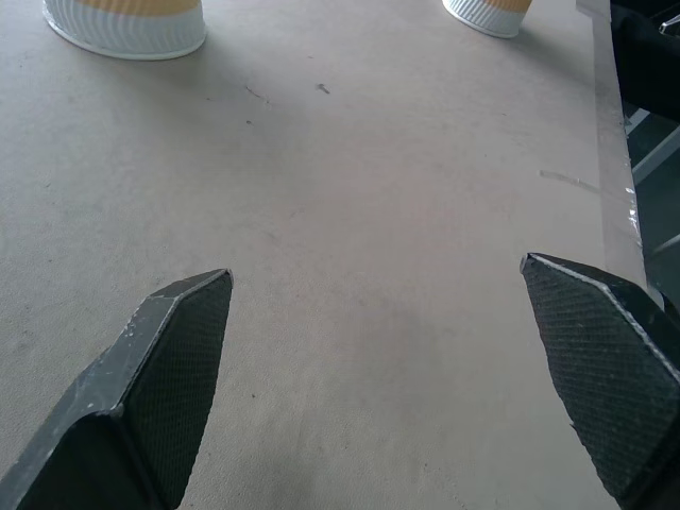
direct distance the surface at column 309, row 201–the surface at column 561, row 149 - 0.176 meters
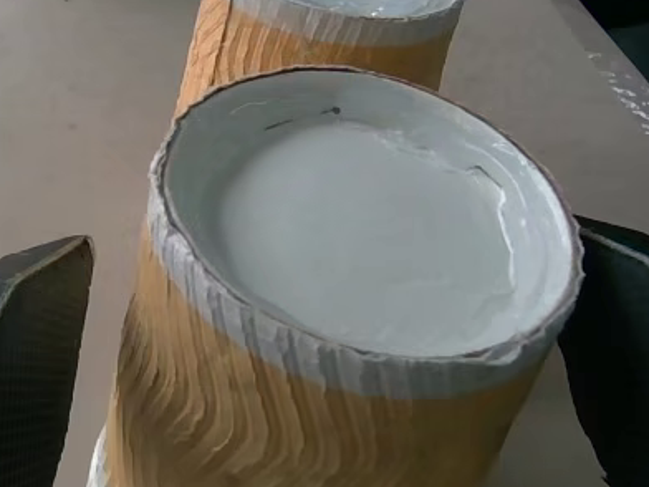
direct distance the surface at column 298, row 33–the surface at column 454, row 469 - 0.082 meters
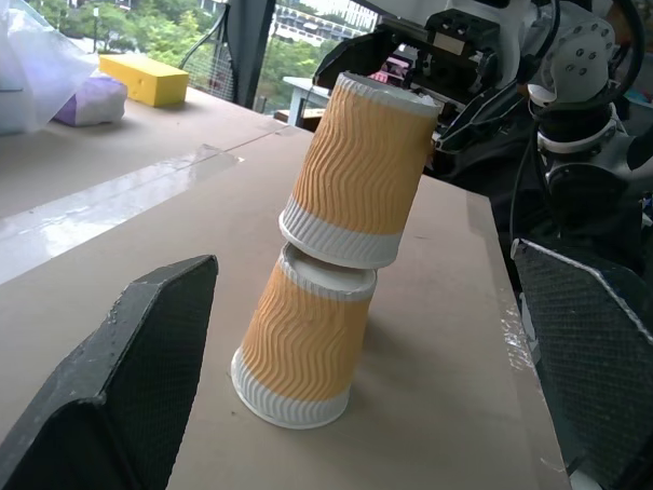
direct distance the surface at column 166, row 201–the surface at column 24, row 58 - 0.187 meters
